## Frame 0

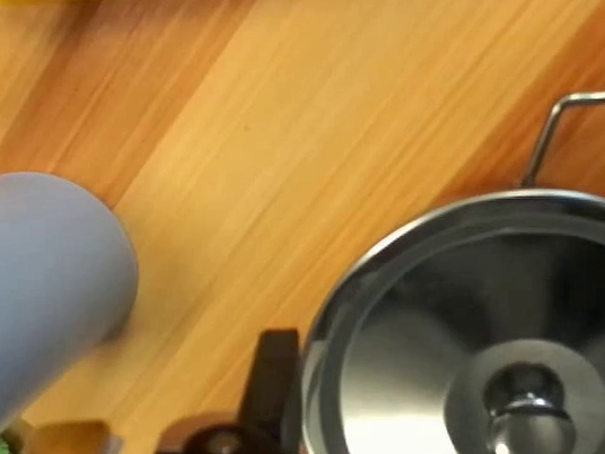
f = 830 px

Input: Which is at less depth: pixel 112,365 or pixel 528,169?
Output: Pixel 528,169 sits closer.
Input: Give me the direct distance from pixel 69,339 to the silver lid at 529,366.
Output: That's roughly 10.0 cm.
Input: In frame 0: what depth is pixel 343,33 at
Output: About 18.8 cm.
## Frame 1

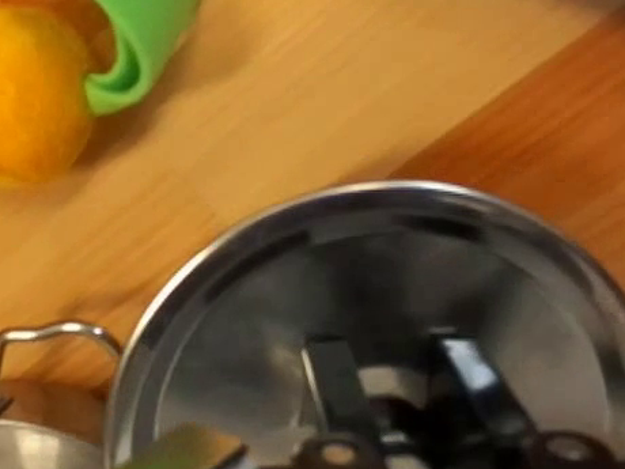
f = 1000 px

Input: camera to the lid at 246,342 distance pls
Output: About 17.8 cm from the camera.
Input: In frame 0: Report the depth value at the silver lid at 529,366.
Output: Estimated at 17.1 cm.
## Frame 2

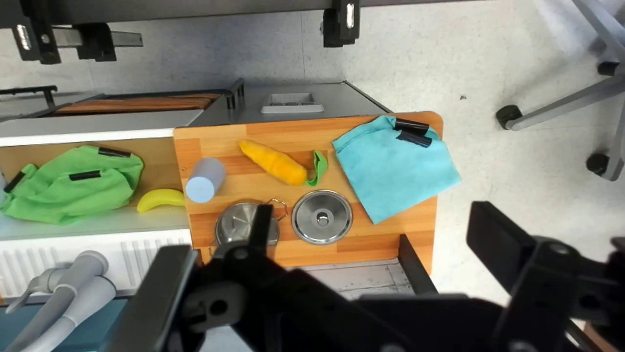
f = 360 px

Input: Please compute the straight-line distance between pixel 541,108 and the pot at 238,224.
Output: approx 93.3 cm
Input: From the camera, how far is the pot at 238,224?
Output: Roughly 55.2 cm.
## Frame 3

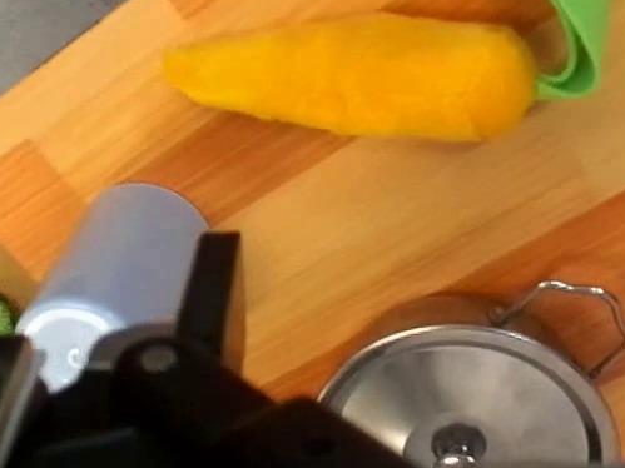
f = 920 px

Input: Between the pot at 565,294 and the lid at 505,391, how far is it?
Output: About 4.0 cm apart.
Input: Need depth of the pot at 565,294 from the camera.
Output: 30.5 cm, roughly.
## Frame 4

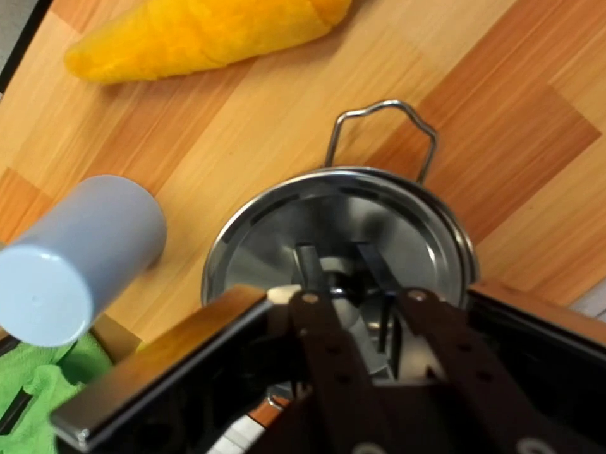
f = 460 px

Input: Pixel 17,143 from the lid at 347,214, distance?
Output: I get 14.8 cm.
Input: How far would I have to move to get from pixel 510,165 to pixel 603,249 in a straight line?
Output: About 5.5 cm apart.
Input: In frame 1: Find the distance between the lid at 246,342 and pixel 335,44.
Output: Just about 6.5 cm.
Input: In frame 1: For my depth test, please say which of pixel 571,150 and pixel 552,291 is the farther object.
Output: Pixel 571,150 is further away.
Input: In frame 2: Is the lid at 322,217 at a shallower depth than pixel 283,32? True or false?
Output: true
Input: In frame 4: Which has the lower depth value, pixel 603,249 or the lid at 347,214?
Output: The lid at 347,214 is the nearer one.
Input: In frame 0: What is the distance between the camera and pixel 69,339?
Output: Roughly 18.7 cm.
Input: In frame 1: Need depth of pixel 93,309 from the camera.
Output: That's 22.5 cm.
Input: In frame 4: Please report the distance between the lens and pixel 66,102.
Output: It's 18.9 cm away.
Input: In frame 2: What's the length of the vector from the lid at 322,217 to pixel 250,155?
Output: Roughly 15.4 cm.
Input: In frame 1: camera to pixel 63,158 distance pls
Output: The camera is 18.7 cm from pixel 63,158.
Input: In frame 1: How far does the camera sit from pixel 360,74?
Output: Roughly 20.5 cm.
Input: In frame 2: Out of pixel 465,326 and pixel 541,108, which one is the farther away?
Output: Pixel 541,108 is more distant.
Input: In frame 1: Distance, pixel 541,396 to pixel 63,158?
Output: About 9.9 cm.
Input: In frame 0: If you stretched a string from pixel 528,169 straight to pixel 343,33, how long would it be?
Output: Looks like 5.2 cm.
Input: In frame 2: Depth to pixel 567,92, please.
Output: The camera is 106.9 cm from pixel 567,92.
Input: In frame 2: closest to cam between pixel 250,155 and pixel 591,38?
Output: Pixel 250,155 is closer to the camera.
